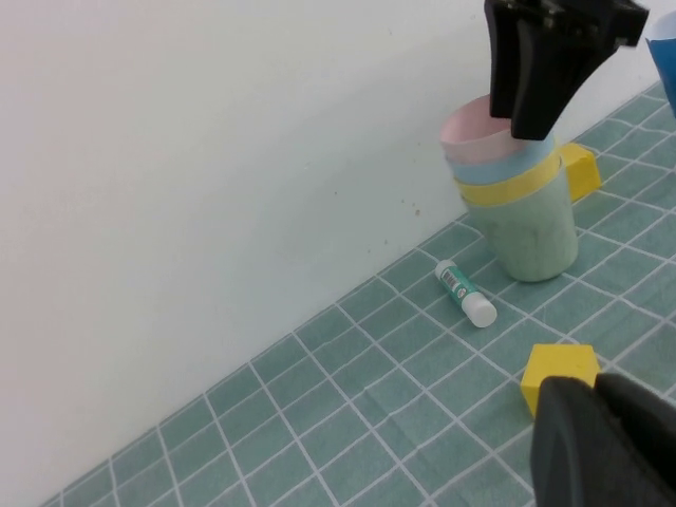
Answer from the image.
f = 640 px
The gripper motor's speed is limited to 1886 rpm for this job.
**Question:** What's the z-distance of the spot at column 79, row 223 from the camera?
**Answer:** Roughly 50.9 cm.

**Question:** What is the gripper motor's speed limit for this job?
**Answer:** The gripper motor's speed limit is 1886 rpm.

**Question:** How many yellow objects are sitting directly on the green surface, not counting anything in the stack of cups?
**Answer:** Two

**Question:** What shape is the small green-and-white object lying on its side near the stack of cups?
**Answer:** A slim cylinder

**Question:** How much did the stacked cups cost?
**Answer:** I can't tell the price of the cups from the photo.

